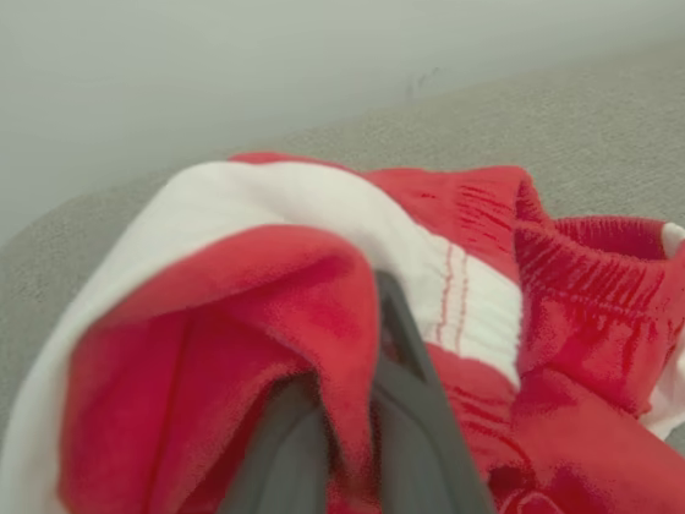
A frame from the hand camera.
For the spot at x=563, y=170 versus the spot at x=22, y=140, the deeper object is the spot at x=22, y=140.
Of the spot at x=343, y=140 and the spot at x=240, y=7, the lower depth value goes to the spot at x=343, y=140.
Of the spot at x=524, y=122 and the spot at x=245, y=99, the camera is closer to the spot at x=524, y=122.
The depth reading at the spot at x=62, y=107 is 53.5cm.
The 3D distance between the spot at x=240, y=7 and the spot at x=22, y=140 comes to 22.4cm.
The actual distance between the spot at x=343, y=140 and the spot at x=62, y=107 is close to 31.3cm.
